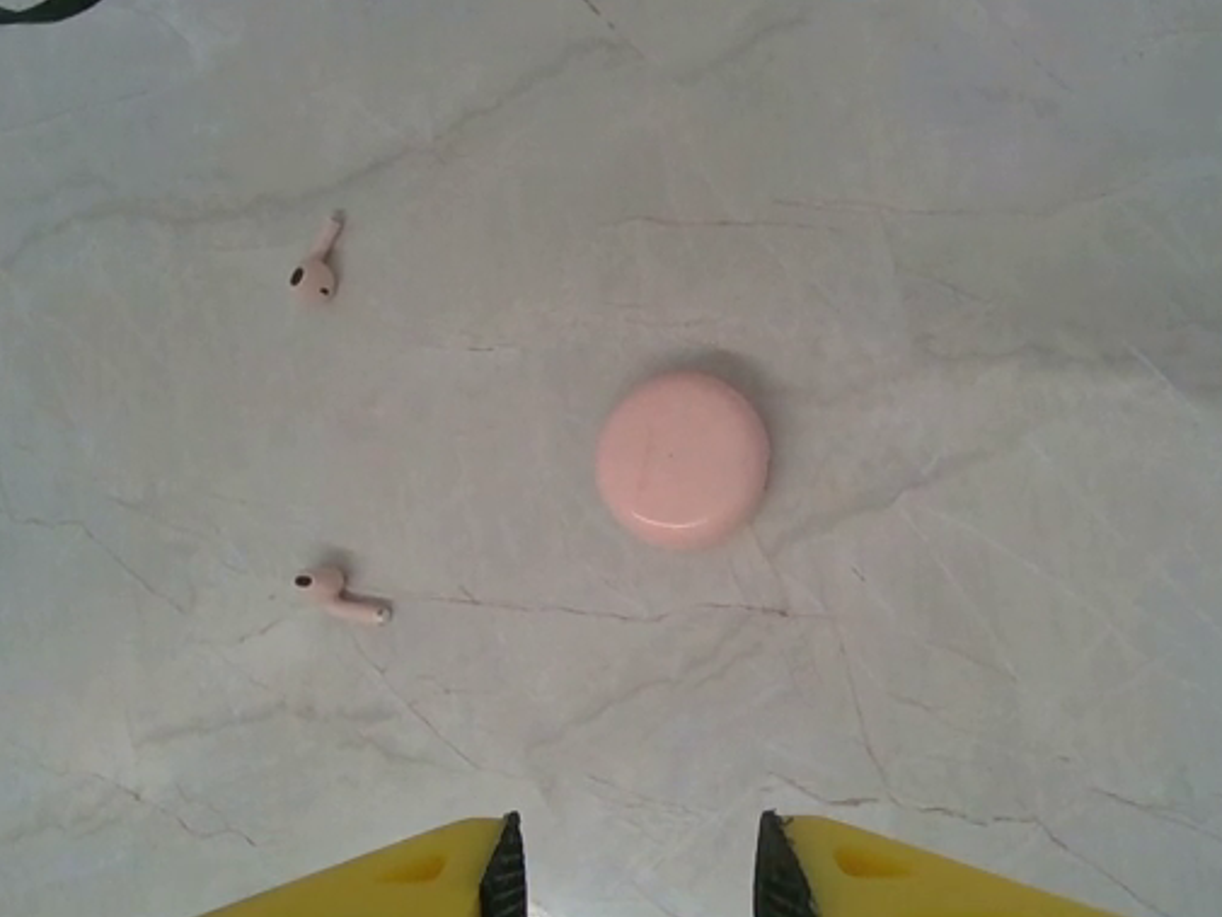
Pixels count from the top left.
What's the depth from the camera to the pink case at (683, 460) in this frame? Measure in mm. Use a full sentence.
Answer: From the viewpoint of this photo, the pink case at (683, 460) is 263 millimeters away.
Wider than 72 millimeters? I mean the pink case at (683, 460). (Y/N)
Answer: N.
